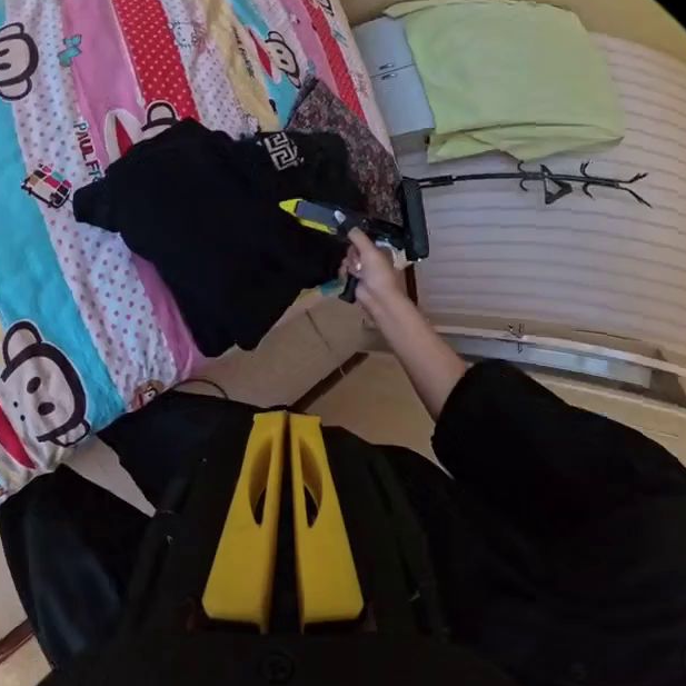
Let me check the distance from the spot at column 80, row 272 to the spot at column 221, row 211. Use inches. Round it. Tell me briefly.
roughly 9 in

For the spot at column 80, row 272 and the spot at column 221, row 211, which is farther from the camera? Tell me briefly.
The spot at column 221, row 211, I'd say.

Which one is more in the foreground, the spot at column 13, row 420 or the spot at column 476, row 192? Tell me briefly.
The spot at column 13, row 420 sits closer.

please estimate depth for the spot at column 58, row 239
Use inches. Round it. Tell me briefly.
13 in.

The spot at column 244, row 386 nearer to the lens than the spot at column 33, row 337?
nope

How far is it from the spot at column 58, row 239 over to the spot at column 476, row 192? Use inches. Round it. Tell me briefly.
Approximately 92 in.

